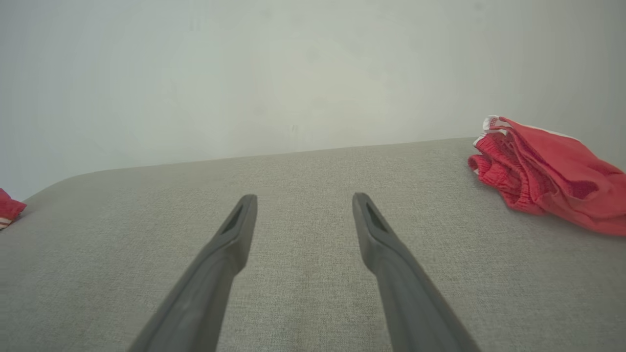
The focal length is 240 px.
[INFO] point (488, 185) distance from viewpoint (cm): 27
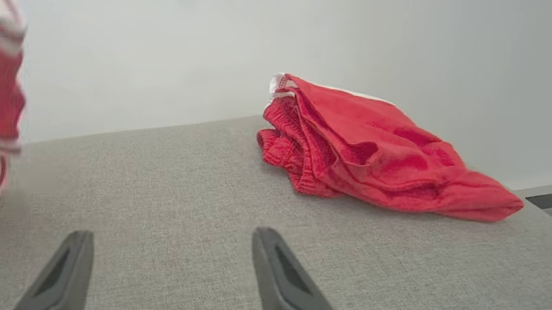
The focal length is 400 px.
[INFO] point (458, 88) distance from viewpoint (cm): 78
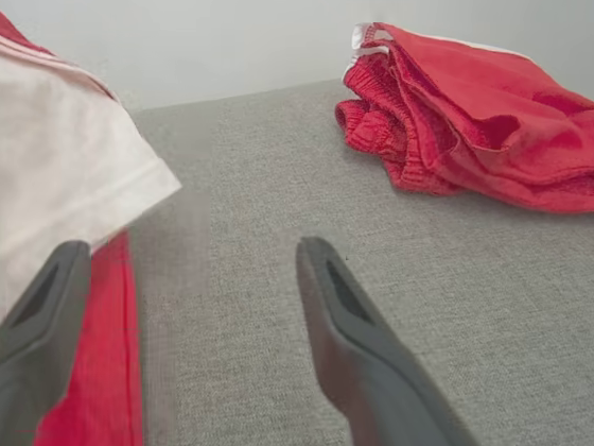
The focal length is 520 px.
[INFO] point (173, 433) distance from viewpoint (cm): 18
